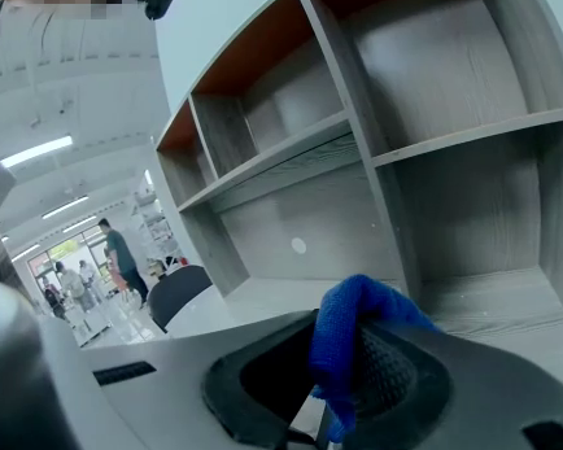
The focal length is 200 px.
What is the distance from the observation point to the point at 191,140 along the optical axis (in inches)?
25.30

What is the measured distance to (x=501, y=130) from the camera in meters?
0.10

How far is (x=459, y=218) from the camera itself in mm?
250

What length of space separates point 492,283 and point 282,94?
0.57 metres

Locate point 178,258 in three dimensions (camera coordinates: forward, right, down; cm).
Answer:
(396.9, -210.4, 68.8)

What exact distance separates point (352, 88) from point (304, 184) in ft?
0.84

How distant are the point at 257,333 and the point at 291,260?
1.677ft

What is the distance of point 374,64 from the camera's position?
24.1cm

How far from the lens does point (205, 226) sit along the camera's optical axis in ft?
2.28

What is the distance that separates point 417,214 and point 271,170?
335 mm

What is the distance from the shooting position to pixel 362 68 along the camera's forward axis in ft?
0.83

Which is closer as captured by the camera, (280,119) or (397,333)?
(397,333)

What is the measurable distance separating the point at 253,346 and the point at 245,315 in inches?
20.52

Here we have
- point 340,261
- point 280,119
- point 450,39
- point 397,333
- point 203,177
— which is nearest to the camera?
point 397,333

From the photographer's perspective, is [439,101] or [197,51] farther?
[197,51]

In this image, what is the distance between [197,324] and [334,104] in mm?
709

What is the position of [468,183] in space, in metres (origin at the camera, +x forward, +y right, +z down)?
(0.221, 0.301, -0.065)

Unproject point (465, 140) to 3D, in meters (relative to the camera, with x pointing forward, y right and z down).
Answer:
(0.125, 0.173, -0.082)

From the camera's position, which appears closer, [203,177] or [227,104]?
[227,104]

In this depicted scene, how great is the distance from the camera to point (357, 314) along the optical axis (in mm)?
89

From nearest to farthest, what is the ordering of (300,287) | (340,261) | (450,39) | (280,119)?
1. (450,39)
2. (280,119)
3. (340,261)
4. (300,287)

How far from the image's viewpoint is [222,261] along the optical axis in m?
0.72

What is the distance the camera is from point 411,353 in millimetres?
55
